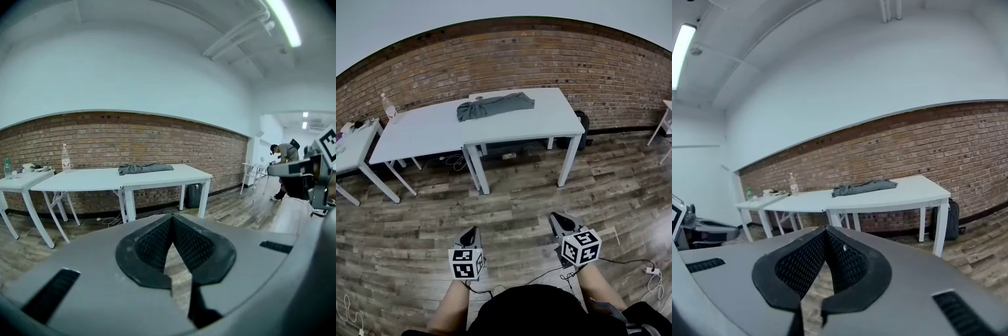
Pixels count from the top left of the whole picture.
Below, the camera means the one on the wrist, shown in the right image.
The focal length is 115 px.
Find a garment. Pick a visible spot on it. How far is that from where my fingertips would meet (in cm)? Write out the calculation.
Where the fingertips would meet: at (818, 226), depth ≈ 10.7 cm
Garment: at (864, 187), depth ≈ 92.4 cm
Ahead = object depth - fingertip depth = 92.4 - 10.7 = 81.7 cm
Right of the fingertips ≈ 32.6 cm
Down from the fingertips ≈ 7.4 cm
Distance = sqrt(ahead^2 + right^2 + down^2) = sqrt(81.7^2 + 32.6^2 + 7.4^2) = 88.3 cm
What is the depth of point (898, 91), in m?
0.898
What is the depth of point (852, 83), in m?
1.068
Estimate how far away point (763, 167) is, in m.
2.025
